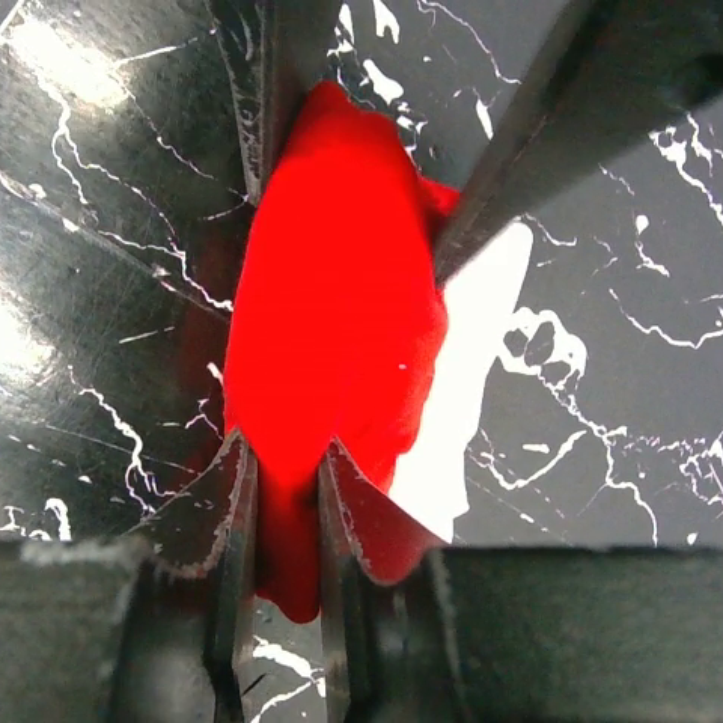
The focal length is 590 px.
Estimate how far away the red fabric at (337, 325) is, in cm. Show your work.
True span ≈ 10.2 cm
Edge pixels: (276, 603), (384, 117)
Span in the image = √((384 − 276)² + (603 − 117)²) = 498 px
Depth = focal length × true span / span in the image = 590 × 10.2 / 498 = 12.1 cm
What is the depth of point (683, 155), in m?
0.217
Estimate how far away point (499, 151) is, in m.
0.101
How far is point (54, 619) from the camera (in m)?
0.032
